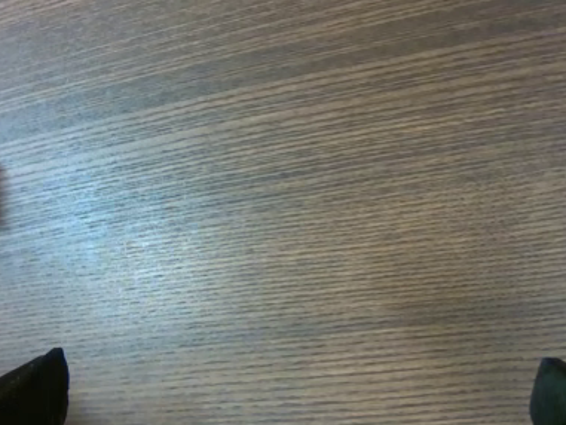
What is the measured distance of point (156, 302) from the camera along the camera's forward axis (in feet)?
0.664

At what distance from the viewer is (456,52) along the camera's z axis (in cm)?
17.3

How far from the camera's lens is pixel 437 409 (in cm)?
17.3

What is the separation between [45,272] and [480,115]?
0.192 m

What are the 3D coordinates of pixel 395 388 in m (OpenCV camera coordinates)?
(0.042, 0.065, 0.177)

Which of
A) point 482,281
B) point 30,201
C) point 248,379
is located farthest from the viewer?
point 30,201

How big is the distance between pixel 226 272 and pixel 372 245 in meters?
0.059

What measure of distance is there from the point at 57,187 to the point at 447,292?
0.170 m

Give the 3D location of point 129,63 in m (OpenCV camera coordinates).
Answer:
(-0.065, -0.064, 0.207)

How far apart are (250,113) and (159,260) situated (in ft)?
0.234

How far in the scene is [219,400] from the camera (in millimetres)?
195

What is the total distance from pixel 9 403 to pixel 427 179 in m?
0.143

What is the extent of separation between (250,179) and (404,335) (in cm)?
8.4

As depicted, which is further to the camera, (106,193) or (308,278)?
(106,193)

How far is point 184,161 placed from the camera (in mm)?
200

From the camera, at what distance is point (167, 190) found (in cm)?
20.2

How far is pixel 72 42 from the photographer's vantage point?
215mm

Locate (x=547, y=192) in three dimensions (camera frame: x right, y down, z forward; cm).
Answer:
(9.3, -0.7, 16.5)

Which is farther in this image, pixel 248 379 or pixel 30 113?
pixel 30 113

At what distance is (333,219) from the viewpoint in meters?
0.184

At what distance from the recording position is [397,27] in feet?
0.586

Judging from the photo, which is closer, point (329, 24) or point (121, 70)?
point (329, 24)

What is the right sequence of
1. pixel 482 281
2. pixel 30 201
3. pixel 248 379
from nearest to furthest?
pixel 482 281, pixel 248 379, pixel 30 201
